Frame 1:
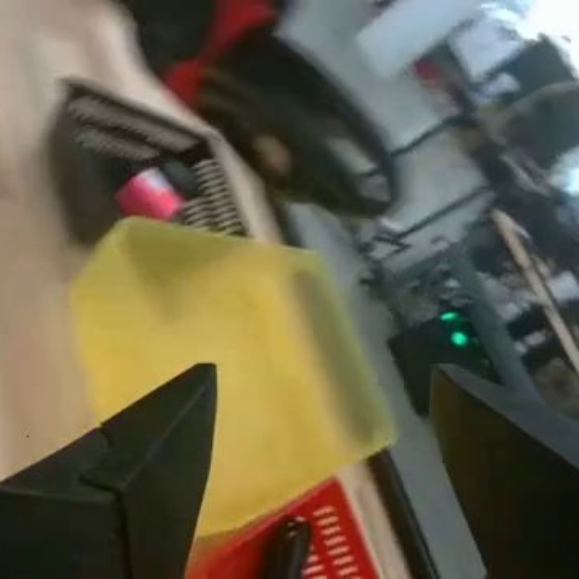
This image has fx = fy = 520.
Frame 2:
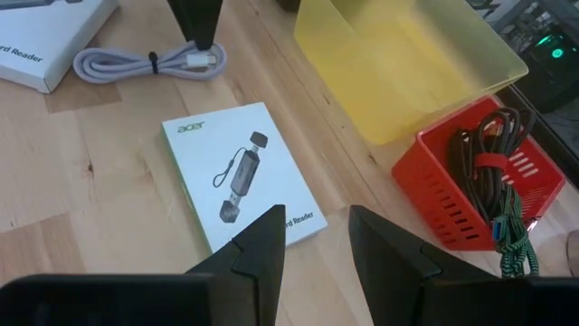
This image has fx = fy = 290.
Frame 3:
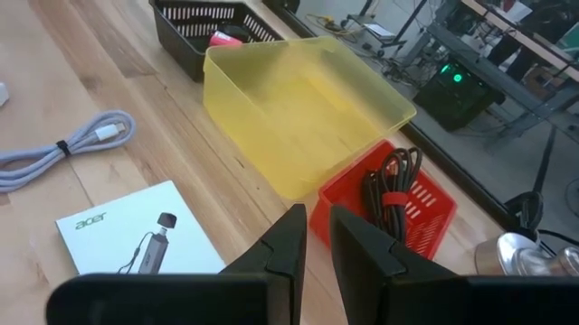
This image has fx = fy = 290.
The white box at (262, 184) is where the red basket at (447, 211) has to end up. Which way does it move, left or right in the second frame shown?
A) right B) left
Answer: B) left
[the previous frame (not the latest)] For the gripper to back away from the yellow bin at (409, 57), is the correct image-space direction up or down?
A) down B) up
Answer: A) down
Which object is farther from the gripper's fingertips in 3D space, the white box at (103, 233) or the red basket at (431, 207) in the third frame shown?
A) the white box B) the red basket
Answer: B) the red basket
